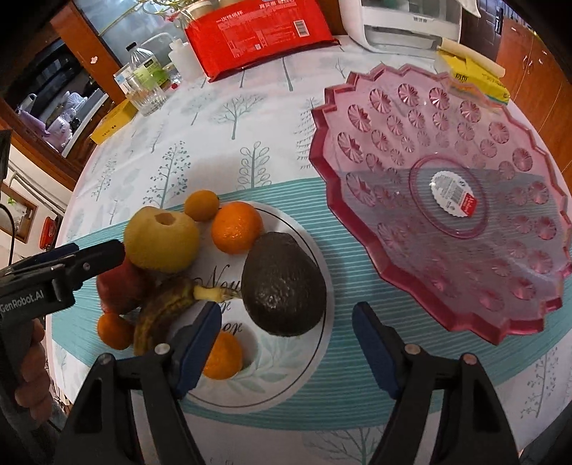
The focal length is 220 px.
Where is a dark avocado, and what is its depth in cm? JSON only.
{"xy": [282, 286], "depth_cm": 12.7}
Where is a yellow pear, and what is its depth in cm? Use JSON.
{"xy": [159, 239], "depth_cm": 15.3}
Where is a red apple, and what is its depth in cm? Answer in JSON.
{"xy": [124, 286], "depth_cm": 15.7}
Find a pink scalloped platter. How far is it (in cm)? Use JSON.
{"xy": [453, 202], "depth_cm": 16.1}
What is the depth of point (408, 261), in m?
0.11
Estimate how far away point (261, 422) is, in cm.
13.8
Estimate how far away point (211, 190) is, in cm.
23.0
